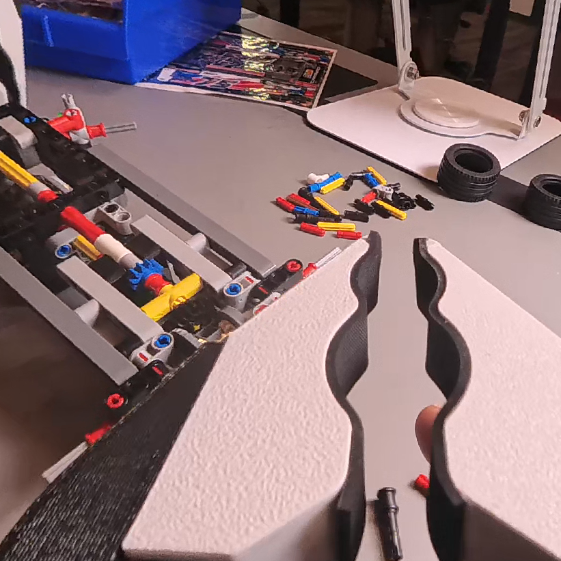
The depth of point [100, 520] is 0.073 metres.
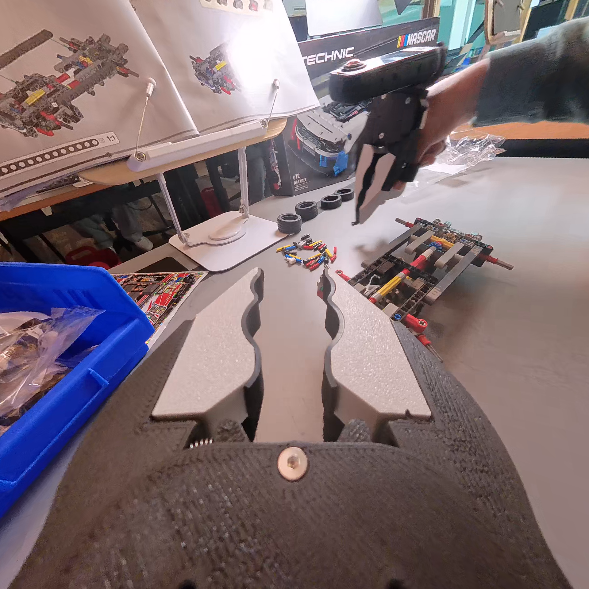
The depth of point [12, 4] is 0.247 metres.
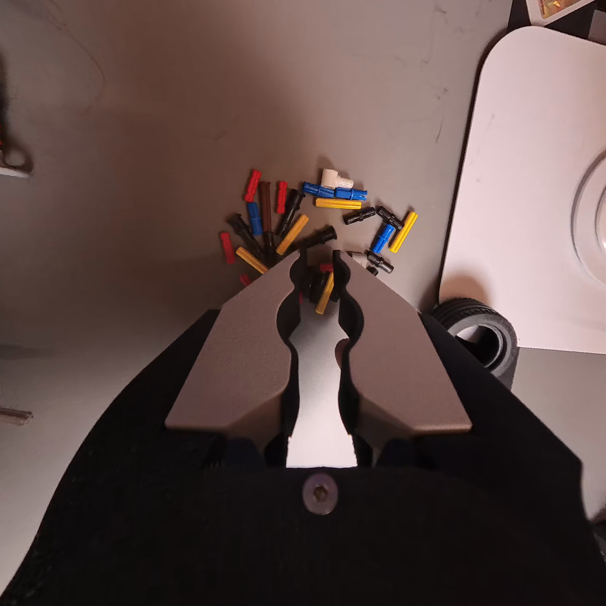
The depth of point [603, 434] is 0.202 metres.
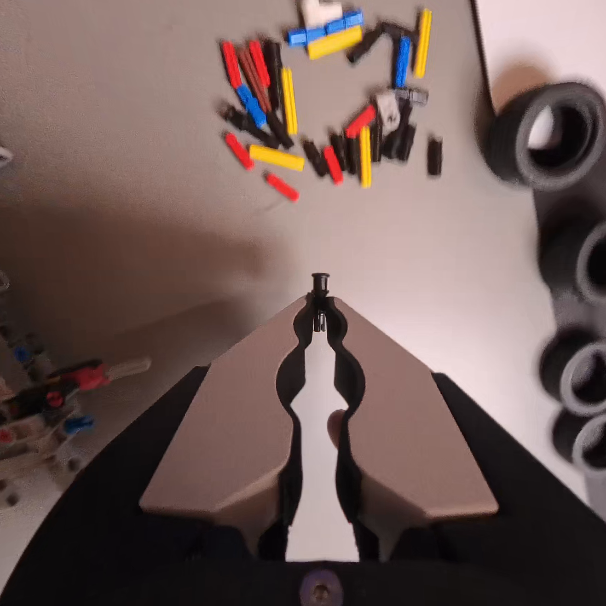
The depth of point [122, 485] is 0.067 metres.
